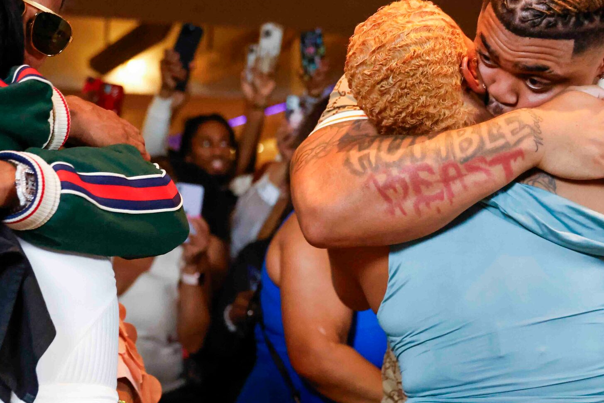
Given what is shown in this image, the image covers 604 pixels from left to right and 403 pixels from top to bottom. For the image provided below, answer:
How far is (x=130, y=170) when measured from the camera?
120 cm

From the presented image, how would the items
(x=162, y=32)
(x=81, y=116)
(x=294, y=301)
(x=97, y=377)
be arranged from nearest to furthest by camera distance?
(x=97, y=377)
(x=81, y=116)
(x=294, y=301)
(x=162, y=32)

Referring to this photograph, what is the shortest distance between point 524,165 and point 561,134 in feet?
0.19

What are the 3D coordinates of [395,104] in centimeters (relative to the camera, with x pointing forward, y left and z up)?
(126, -12, 12)

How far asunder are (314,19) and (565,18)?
6.03 m

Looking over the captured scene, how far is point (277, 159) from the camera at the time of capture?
4.16 m

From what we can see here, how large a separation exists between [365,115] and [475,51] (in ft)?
0.56

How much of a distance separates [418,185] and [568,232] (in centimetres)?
20

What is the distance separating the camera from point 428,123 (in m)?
1.29

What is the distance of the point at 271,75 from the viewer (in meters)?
4.58

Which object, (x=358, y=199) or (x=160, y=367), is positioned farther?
(x=160, y=367)

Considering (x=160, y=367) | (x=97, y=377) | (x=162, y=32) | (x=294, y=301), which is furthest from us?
(x=162, y=32)

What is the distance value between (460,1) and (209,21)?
1.87 m

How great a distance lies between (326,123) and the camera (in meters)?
1.42

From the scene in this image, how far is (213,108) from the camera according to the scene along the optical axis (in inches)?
429

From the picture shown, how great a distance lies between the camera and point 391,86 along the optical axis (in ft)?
4.09

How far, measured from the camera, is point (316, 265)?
2043 millimetres

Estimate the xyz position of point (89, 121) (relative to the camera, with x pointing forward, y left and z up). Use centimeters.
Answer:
(140, 30, 11)

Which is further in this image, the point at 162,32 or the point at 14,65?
the point at 162,32

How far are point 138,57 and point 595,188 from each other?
28.3 ft

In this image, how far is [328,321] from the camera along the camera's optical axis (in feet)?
6.73

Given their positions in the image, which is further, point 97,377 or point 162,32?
point 162,32

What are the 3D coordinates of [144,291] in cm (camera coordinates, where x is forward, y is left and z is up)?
(326, 53, -30)
